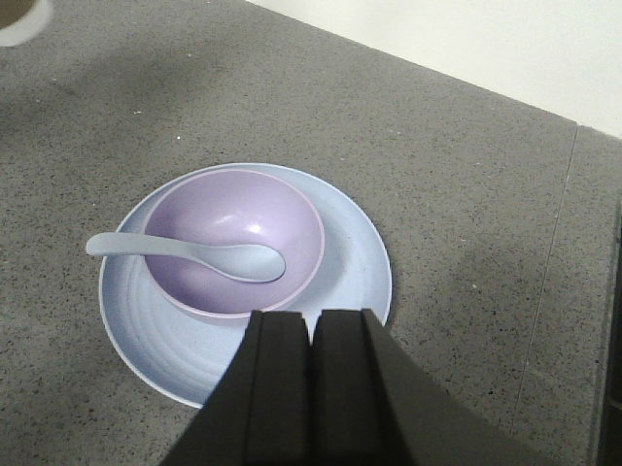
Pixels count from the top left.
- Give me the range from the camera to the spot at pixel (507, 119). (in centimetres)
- 57.9 centimetres
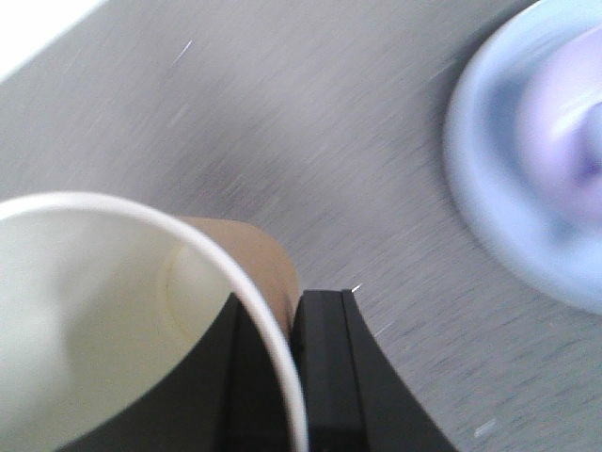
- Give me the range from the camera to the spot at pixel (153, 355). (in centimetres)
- 16.3 centimetres
